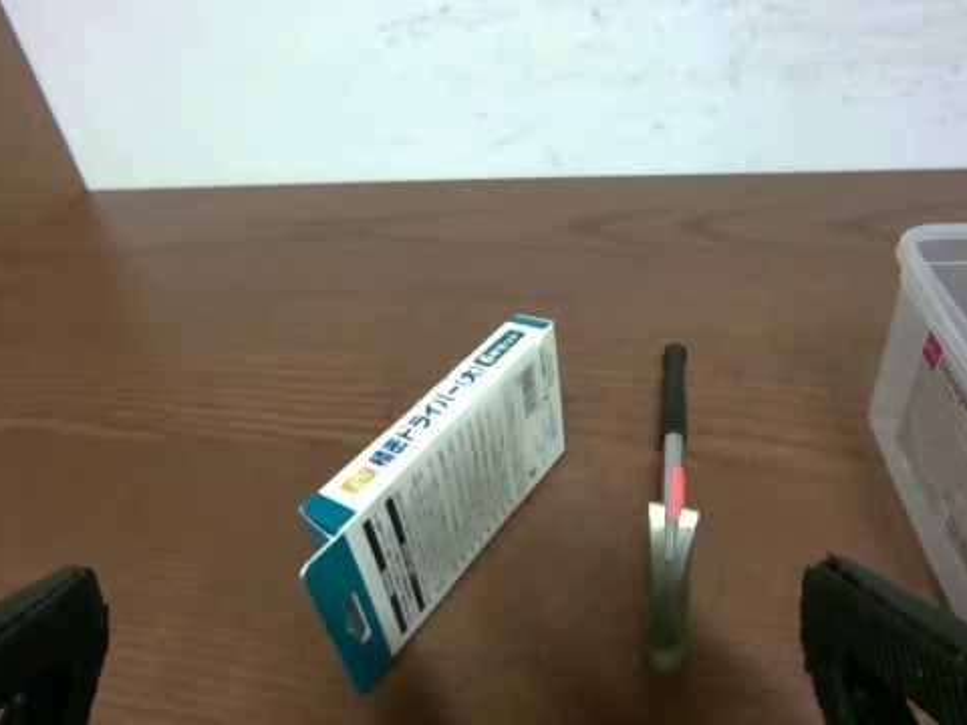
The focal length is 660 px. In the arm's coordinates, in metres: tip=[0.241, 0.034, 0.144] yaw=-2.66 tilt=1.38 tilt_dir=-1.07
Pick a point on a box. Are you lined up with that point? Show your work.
Box: pixel (405, 514)
Spot straight below the gripper: below the image
Gap right in the image: about -0.031 m
Gap up in the image: about 0.095 m
Image right, in the arm's axes = (cos(yaw), sin(yaw)) = (cos(-2.66), sin(-2.66)) = (-0.886, -0.463)
Image up, in the arm's axes = (-sin(yaw), cos(yaw)) = (0.463, -0.886)
Move = gap right * image right + gap up * image up = -0.031 * (-0.886, -0.463) + 0.095 * (0.463, -0.886) = (0.071, -0.070) m
Goal = tip + move = (0.241, 0.034) + (0.071, -0.070) = (0.312, -0.036) m
Length of the move = sqrt(0.071^2 + (-0.070)^2) = 0.100 m
Lined up (within 0.02 m)? 0.100 >= 0.02, so no
